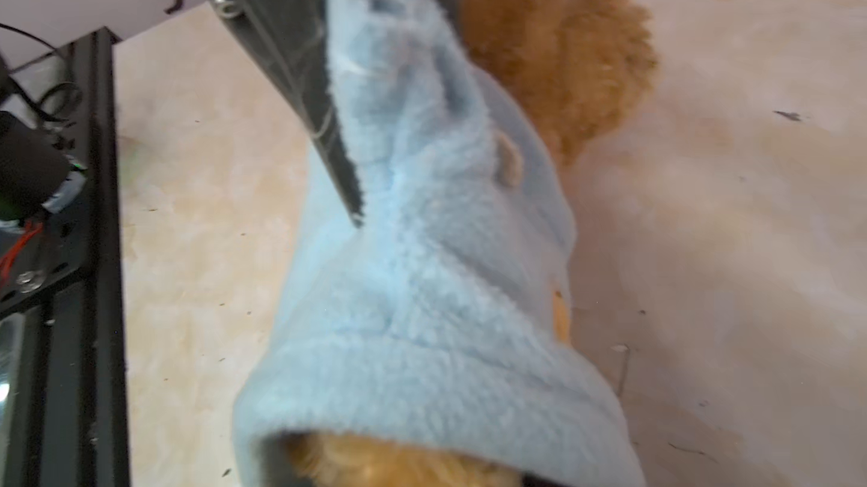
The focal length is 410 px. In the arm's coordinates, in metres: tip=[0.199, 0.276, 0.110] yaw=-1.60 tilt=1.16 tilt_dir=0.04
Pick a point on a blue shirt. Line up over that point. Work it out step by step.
Blue shirt: pixel (416, 254)
Spot straight below the gripper: (423, 440)
Error right in the picture ≈ 0.009 m
Error up in the picture ≈ 0.013 m
Picture right, in the arm's axes = (cos(yaw), sin(yaw)) = (cos(-1.60), sin(-1.60)) = (-0.029, -1.000)
Picture up, in the arm's axes = (-sin(yaw), cos(yaw)) = (1.000, -0.029)
Move = error right × picture right + error up × picture up = 0.009 × (-0.029, -1.000) + 0.013 × (1.000, -0.029) = (0.013, -0.009) m
New position = tip + move = (0.199, 0.276) + (0.013, -0.009) = (0.212, 0.267) m
Distance to move = √(0.013² + (-0.009)²) = 0.016 m
Lined up before moving (within 0.02 m)? 0.016 < 0.02, so yes
